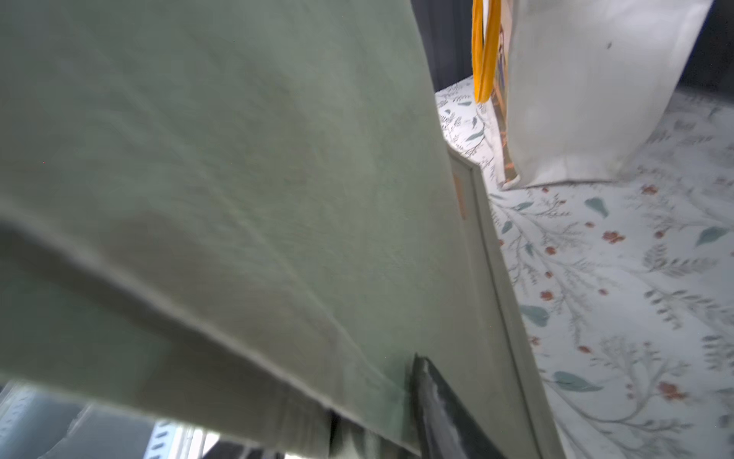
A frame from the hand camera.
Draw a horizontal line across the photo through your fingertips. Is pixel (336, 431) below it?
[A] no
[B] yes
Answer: B
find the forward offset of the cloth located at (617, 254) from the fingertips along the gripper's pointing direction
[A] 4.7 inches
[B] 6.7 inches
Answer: B
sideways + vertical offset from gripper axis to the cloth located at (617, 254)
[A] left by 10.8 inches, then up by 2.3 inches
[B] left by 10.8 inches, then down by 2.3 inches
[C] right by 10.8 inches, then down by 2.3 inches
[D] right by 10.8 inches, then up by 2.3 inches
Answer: C
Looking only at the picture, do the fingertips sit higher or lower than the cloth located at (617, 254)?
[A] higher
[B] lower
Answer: B
